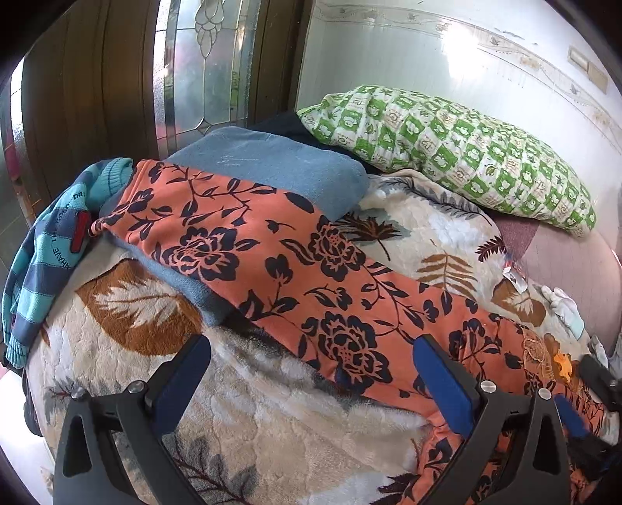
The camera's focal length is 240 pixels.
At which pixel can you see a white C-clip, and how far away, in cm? I can't find the white C-clip in this picture.
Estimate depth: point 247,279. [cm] 17 cm
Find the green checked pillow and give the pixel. 459,152
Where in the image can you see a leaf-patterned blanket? 272,427
